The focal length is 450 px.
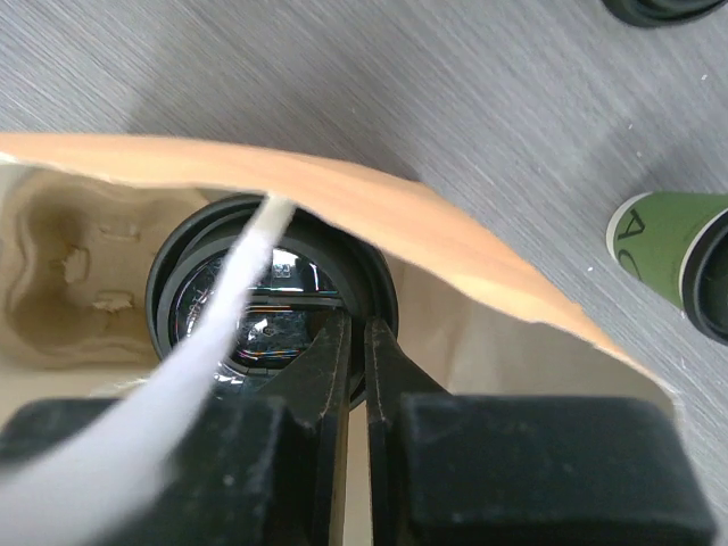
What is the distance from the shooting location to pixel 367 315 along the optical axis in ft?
0.468

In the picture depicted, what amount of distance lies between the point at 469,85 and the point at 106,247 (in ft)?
0.841

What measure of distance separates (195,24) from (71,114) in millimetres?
103

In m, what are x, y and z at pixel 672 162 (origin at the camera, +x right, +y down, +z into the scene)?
(0.228, -0.082, 0.327)

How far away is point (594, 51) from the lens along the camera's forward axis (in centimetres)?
30.0

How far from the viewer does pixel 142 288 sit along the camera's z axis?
0.907ft

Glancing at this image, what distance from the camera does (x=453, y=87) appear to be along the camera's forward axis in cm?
30.3

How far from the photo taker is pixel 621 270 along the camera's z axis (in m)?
0.352

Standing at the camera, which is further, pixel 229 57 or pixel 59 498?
pixel 229 57

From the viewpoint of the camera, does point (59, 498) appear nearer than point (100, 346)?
Yes

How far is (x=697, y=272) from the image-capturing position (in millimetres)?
238

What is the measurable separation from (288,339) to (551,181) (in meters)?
0.258

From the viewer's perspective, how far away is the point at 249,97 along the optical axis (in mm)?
297

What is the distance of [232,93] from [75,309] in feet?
0.550

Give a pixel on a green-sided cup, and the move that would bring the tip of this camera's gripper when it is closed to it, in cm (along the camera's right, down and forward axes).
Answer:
[666, 243], offset (18.4, -3.5, 11.7)

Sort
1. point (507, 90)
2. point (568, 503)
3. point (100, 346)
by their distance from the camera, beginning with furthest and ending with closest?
point (507, 90), point (100, 346), point (568, 503)

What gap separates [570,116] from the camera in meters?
0.313

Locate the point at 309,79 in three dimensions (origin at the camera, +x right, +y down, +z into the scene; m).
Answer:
(-0.037, -0.129, 0.296)
